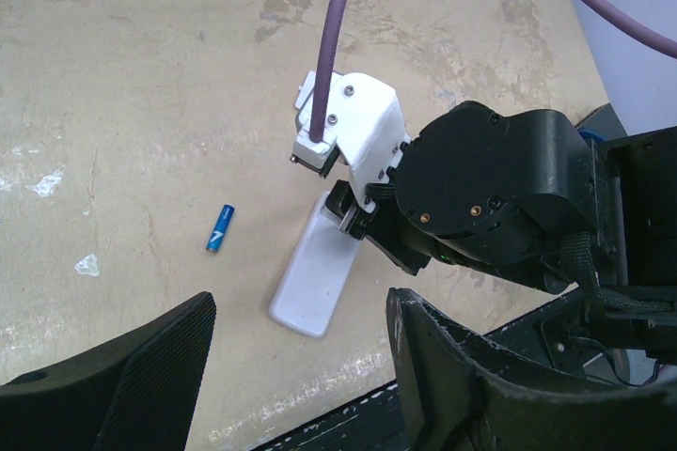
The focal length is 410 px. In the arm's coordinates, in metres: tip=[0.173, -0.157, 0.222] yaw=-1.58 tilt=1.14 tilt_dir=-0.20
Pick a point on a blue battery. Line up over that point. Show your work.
Blue battery: at (217, 235)
Where the gripper would land: (219, 317)
Error right in the picture ≈ -0.008 m
Error up in the picture ≈ 0.068 m
Picture right, in the arm's axes = (cos(yaw), sin(yaw)) = (cos(-1.58), sin(-1.58)) = (-0.009, -1.000)
Picture up, in the arm's axes = (-sin(yaw), cos(yaw)) = (1.000, -0.009)
Move = error right × picture right + error up × picture up = -0.008 × (-0.009, -1.000) + 0.068 × (1.000, -0.009) = (0.068, 0.007) m
Goal = tip + move = (0.173, -0.157) + (0.068, 0.007) = (0.241, -0.150) m
Distance to move = √(0.068² + 0.007²) = 0.068 m
Already lined up (within 0.02 m)? 0.068 ≥ 0.02, so no
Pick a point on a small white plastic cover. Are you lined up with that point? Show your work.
Small white plastic cover: at (322, 258)
Where the gripper would land: (219, 317)
Error right in the picture ≈ 0.087 m
Error up in the picture ≈ 0.054 m
Picture right, in the arm's axes = (cos(yaw), sin(yaw)) = (cos(-1.58), sin(-1.58)) = (-0.009, -1.000)
Picture up, in the arm's axes = (-sin(yaw), cos(yaw)) = (1.000, -0.009)
Move = error right × picture right + error up × picture up = 0.087 × (-0.009, -1.000) + 0.054 × (1.000, -0.009) = (0.053, -0.087) m
Goal = tip + move = (0.173, -0.157) + (0.053, -0.087) = (0.226, -0.244) m
Distance to move = √(0.053² + (-0.087)²) = 0.102 m
Lined up (within 0.02 m)? 0.102 ≥ 0.02, so no
